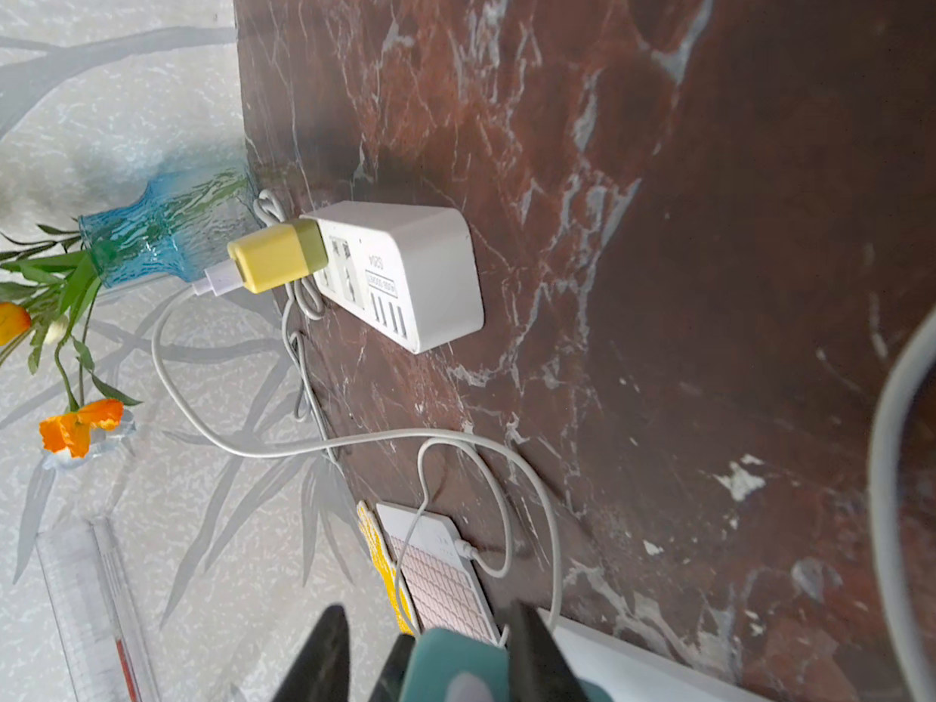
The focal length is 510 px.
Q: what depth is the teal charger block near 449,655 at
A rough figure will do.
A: Close to 4 inches.
